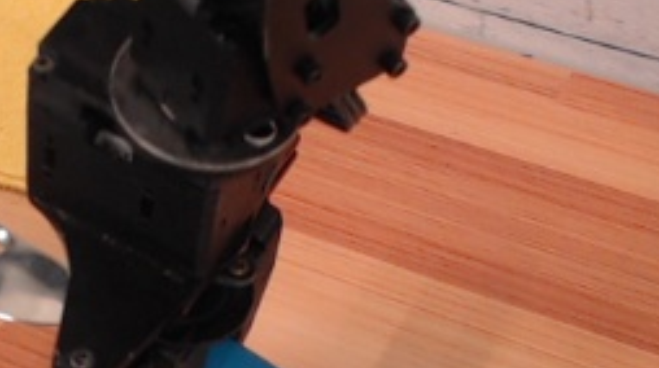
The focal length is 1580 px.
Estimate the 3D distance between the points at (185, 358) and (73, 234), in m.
0.037
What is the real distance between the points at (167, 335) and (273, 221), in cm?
4.2
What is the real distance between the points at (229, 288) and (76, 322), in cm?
6.8
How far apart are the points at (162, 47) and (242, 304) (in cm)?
10.8
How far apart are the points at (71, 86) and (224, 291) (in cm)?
9.5
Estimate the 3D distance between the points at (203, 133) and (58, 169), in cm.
4.8
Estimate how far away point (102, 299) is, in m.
0.339
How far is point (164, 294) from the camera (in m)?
0.342
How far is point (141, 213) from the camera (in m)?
0.337
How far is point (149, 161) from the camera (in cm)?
32.2
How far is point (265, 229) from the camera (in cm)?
37.6
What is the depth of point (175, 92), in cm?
30.8
